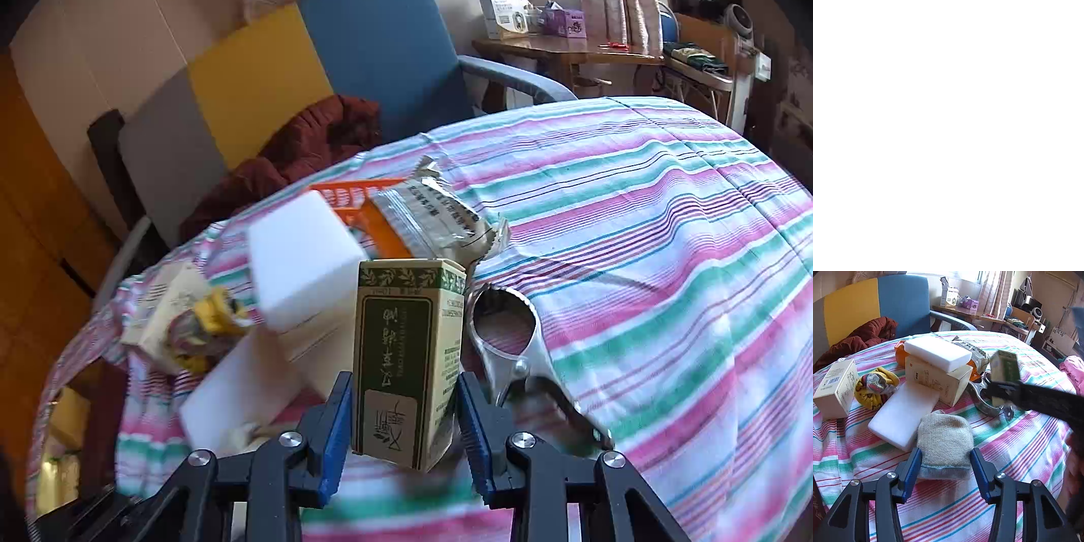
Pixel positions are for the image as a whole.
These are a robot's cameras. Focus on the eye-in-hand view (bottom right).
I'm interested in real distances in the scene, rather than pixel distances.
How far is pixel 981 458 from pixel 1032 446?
13.0cm

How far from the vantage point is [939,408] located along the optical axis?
0.189 metres

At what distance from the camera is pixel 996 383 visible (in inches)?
5.64

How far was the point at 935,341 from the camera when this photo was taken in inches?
7.64

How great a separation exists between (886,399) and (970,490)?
0.159m

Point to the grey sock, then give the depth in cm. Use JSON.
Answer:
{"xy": [945, 437], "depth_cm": 12.2}

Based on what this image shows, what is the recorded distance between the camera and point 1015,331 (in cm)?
136.9

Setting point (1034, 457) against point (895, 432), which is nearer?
point (895, 432)

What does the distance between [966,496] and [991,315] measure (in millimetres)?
1328

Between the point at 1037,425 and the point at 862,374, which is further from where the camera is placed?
the point at 862,374

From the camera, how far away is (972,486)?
0.402ft

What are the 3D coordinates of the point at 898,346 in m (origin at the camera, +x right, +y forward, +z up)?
(-0.123, 0.277, 0.153)

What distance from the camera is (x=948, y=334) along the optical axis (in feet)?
1.372

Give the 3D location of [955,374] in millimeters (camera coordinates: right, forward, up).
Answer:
(10, 167, 43)

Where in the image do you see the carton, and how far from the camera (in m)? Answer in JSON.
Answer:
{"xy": [1005, 369], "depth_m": 0.146}

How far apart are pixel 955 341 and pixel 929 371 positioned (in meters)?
0.115

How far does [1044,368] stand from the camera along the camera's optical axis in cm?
40.9

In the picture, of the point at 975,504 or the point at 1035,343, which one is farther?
the point at 1035,343

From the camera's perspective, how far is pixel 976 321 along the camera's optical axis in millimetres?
944
